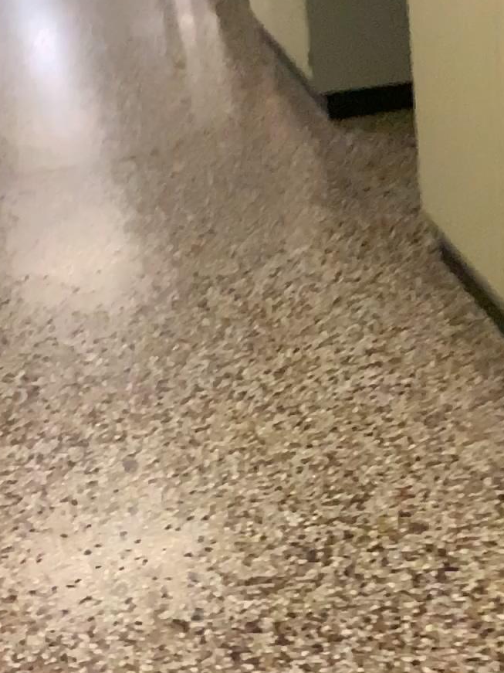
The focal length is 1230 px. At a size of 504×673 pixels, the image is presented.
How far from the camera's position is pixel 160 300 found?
10.8 feet

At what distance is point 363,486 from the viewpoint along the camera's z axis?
2.38m

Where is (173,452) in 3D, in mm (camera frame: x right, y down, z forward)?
(-166, 243, 2600)

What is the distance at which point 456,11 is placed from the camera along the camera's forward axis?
8.54ft

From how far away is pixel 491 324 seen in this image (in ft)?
9.41

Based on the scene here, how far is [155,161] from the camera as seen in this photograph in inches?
169

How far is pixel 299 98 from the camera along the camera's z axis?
15.3ft

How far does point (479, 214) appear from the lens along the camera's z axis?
278cm

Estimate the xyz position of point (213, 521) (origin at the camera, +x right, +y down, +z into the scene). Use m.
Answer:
(-0.07, 0.35, 2.35)

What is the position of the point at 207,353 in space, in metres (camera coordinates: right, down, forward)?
(-0.11, 0.04, 2.98)

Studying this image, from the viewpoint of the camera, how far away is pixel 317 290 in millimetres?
3229

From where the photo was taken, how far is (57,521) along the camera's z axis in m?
2.43
